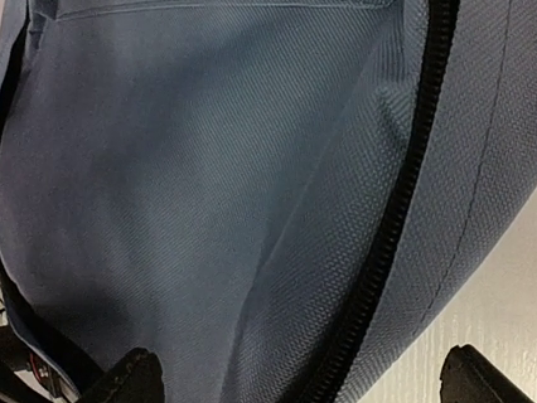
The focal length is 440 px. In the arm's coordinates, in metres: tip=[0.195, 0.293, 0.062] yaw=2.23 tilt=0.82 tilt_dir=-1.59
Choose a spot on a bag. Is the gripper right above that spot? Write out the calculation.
Bag: at (294, 76)
Going straight down, the gripper lands at: (349, 349)
Offset right in the picture ≈ -0.034 m
Offset up in the picture ≈ 0.077 m
Picture right, in the arm's axes = (cos(yaw), sin(yaw)) = (cos(2.23), sin(2.23)) = (-0.612, 0.790)
Picture up, in the arm's axes = (-sin(yaw), cos(yaw)) = (-0.790, -0.612)
Move = offset right × picture right + offset up × picture up = -0.034 × (-0.612, 0.790) + 0.077 × (-0.790, -0.612) = (-0.040, -0.074) m
New position = tip + move = (0.195, 0.293) + (-0.040, -0.074) = (0.155, 0.219) m
Distance to move = √((-0.040)² + (-0.074)²) = 0.084 m
Lined up (within 0.02 m)? 0.084 ≥ 0.02, so no
